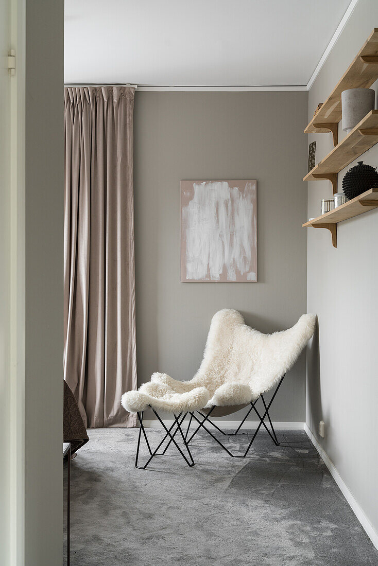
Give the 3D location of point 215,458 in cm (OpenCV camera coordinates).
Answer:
(18, 119, 338)

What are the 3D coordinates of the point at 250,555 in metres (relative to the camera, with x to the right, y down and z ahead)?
(0.27, 1.20, 2.20)

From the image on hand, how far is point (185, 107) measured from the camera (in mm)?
4098

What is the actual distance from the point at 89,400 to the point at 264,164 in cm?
239

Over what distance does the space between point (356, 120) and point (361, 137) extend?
0.39 ft

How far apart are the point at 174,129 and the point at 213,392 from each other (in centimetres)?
214

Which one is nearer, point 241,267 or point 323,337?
point 323,337

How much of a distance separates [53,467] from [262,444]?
2429 millimetres

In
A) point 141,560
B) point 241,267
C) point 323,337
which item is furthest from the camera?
point 241,267

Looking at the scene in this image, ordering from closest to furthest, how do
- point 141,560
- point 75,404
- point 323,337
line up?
1. point 141,560
2. point 75,404
3. point 323,337

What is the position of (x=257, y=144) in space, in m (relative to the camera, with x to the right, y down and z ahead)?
(0.56, -1.14, 4.09)

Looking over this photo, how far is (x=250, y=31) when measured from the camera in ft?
10.3

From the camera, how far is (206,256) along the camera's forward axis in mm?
4078

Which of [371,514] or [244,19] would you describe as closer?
[371,514]

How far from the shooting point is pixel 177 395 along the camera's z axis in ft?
11.0

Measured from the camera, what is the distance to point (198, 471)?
315cm

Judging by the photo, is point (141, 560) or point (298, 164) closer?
point (141, 560)

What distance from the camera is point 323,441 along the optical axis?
341 centimetres

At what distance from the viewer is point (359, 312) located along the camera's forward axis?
2.57 metres

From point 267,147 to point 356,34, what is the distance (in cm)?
144

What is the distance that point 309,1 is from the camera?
277cm

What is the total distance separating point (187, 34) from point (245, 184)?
1.27m

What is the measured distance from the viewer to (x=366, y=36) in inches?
97.7
